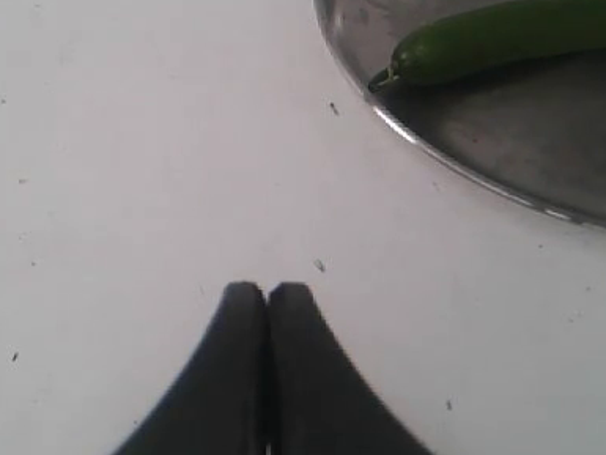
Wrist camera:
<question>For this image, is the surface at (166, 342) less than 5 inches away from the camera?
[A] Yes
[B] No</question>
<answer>[B] No</answer>
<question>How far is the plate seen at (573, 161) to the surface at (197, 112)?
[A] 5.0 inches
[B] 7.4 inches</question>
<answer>[A] 5.0 inches</answer>
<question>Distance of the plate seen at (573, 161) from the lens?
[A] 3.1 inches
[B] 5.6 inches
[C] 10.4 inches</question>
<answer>[C] 10.4 inches</answer>
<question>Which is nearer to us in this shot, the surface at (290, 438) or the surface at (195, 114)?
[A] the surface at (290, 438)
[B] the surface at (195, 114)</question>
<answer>[A] the surface at (290, 438)</answer>
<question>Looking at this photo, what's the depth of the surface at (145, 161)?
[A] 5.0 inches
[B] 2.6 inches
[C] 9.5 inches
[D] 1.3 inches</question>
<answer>[C] 9.5 inches</answer>
